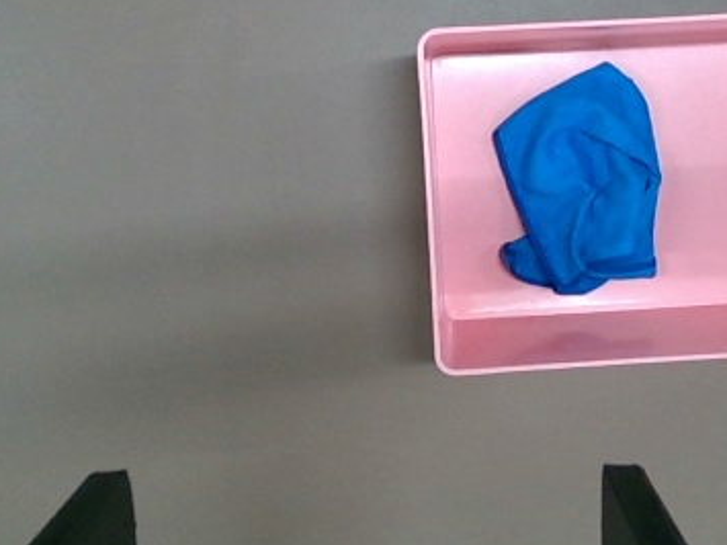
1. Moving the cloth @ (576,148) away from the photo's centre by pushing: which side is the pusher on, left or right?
Left
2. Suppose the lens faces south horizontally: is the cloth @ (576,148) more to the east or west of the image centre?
West
